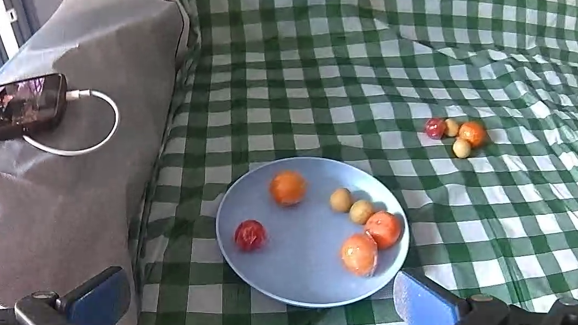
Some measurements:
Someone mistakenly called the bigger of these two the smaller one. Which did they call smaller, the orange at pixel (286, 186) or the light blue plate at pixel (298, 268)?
the light blue plate
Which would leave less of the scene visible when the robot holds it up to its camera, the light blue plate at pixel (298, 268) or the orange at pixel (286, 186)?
the light blue plate
